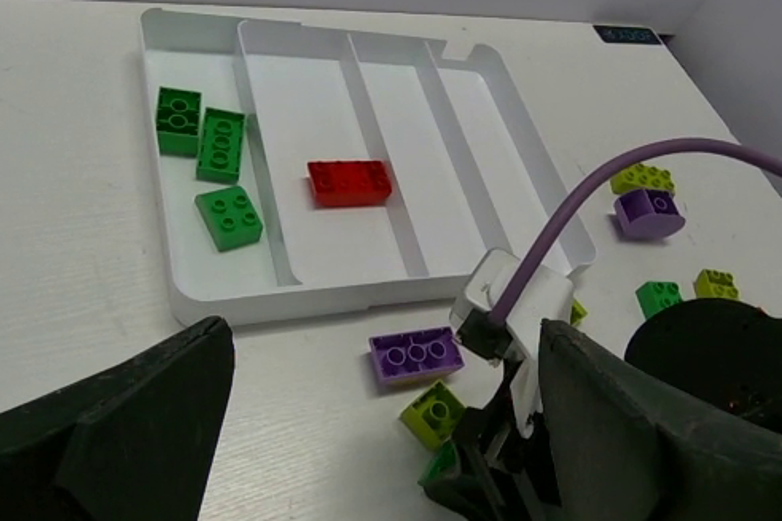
Q: Turn this photo 90° to the right: does the red lego seen at x=341, y=184 end up below or above the purple lego seen at x=649, y=215?
A: above
Q: To separate the purple lego seen at x=649, y=215 from the red lego seen at x=341, y=184 by inserting the gripper between them, on which side of the purple lego seen at x=649, y=215 does it enter in the image, right or left?
A: left
Q: If the camera can't move and both are equally far away, which of the red lego seen at x=341, y=184 or the white tray seen at x=333, y=96 would need a more telephoto setting to fill the picture?
A: the red lego
Q: If a list named the white tray seen at x=333, y=96 as the compact one and the purple lego seen at x=649, y=215 as the bulky one, would the list contain an error?
A: yes
